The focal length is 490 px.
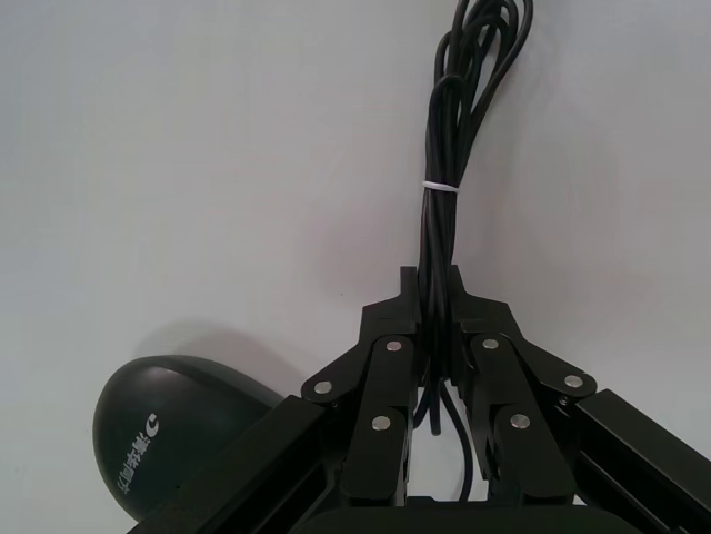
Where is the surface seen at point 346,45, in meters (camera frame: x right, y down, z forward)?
(-0.003, -0.079, 0.173)

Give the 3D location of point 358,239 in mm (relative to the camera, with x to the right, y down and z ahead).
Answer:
(1, -10, 178)

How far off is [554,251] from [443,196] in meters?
0.046

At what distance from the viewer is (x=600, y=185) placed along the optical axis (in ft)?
0.503

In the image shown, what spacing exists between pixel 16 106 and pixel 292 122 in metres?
0.124

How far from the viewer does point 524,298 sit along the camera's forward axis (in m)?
0.163

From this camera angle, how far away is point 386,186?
0.568 ft

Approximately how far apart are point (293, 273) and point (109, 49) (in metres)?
0.116

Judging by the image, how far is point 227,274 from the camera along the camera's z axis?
0.193 metres

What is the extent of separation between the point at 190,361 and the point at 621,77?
187mm

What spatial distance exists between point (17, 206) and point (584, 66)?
9.13 inches

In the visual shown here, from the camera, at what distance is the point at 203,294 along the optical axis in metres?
0.197

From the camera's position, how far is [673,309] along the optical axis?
0.492 ft

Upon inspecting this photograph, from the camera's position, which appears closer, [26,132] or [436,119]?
[436,119]

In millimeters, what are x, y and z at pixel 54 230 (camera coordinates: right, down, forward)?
(-126, -15, 214)

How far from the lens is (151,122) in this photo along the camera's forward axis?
197 millimetres

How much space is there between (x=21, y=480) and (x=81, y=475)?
0.107 feet

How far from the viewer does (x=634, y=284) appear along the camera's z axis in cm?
15.3

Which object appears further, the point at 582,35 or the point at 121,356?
the point at 121,356

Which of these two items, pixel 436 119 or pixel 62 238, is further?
pixel 62 238

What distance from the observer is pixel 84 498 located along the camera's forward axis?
0.223 m
